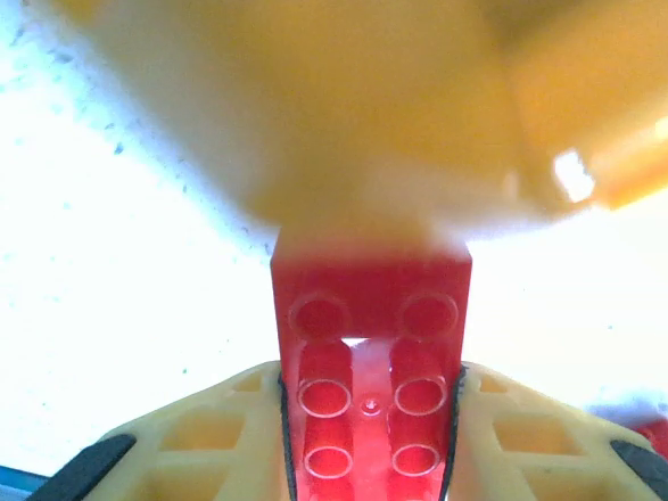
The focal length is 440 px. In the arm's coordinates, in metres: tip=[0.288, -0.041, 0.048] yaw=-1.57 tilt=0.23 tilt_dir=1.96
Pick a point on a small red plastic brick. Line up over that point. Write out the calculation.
Small red plastic brick: pixel (370, 323)
Where the gripper would land: (370, 389)
Gap right in the picture ≈ 0.001 m
Gap up in the picture ≈ 0.023 m
Picture right, in the arm's axes = (cos(yaw), sin(yaw)) = (cos(-1.57), sin(-1.57)) = (0.001, -1.000)
Picture up, in the arm's axes = (-sin(yaw), cos(yaw)) = (1.000, 0.001)
Move = gap right · picture right + gap up · picture up = 0.001 · (0.001, -1.000) + 0.023 · (1.000, 0.001) = (0.023, -0.001) m
Goal = tip + move = (0.288, -0.041) + (0.023, -0.001) = (0.311, -0.042) m
Length of the move = √(0.023² + (-0.001)²) = 0.023 m
Already lined up (within 0.02 m)? 0.023 ≥ 0.02, so no
